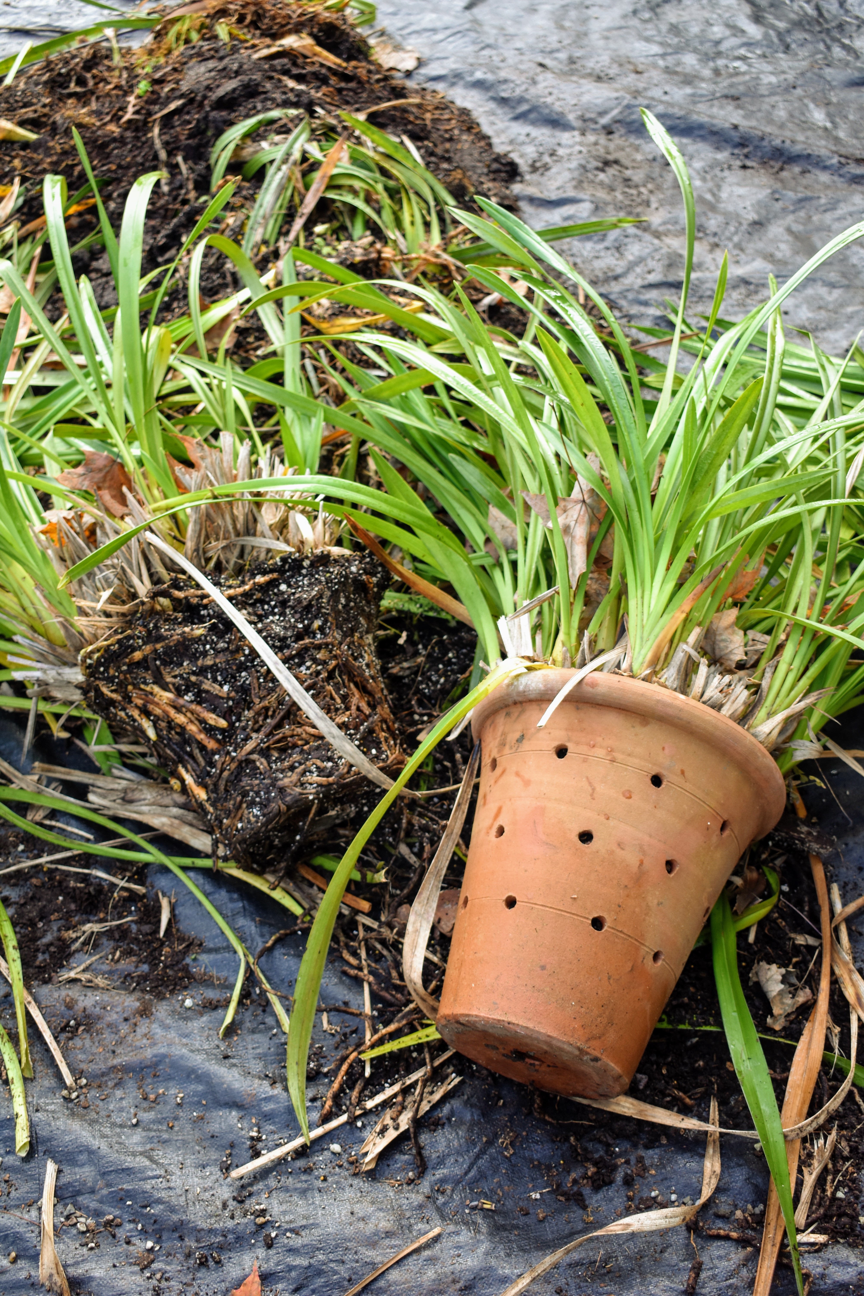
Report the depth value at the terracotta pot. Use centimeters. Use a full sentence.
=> Seen from the camera, the terracotta pot lies at a depth of 49.8 cm.
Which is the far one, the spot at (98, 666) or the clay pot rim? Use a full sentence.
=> In this photo, of the spot at (98, 666) and the clay pot rim, the more distant one is the spot at (98, 666).
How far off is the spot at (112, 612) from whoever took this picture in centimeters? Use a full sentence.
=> Seen from the camera, the spot at (112, 612) lies at a depth of 62.8 cm.
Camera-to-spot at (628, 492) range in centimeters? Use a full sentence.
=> Seen from the camera, the spot at (628, 492) lies at a depth of 53.8 cm.
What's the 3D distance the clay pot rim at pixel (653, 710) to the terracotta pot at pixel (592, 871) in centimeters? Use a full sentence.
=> Between the clay pot rim at pixel (653, 710) and the terracotta pot at pixel (592, 871), the distance is 8.0 cm.
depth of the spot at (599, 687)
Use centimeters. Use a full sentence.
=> In this image, the depth of the spot at (599, 687) is roughly 50.6 cm.
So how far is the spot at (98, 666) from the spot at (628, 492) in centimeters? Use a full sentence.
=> The Euclidean distance from the spot at (98, 666) to the spot at (628, 492) measures 32.1 cm.
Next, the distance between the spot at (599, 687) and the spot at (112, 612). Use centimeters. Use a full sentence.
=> A string stretched from the spot at (599, 687) to the spot at (112, 612) would measure 29.6 cm.
